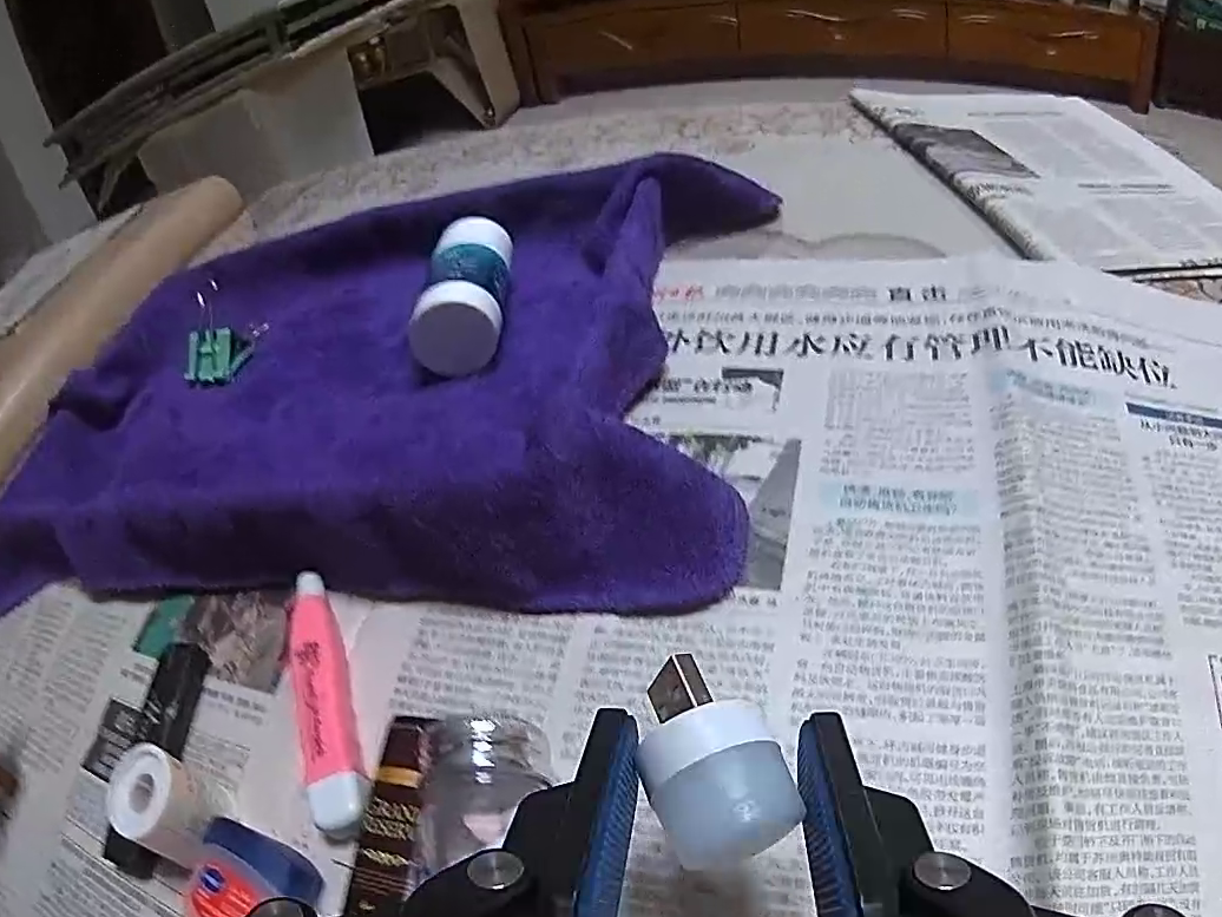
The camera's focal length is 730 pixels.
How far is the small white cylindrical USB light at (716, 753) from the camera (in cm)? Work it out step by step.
Real size ≈ 2.1 cm
Endpoints: (646, 788), (768, 729)
Size in pixels = √((768 − 646)² + (788 − 729)²) = 136 px
Depth = focal length × real size / size in pixels = 730 × 2.1 / 136 = 11.3 cm
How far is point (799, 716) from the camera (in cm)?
17.3
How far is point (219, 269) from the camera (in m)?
0.342
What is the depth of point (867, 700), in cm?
17.4
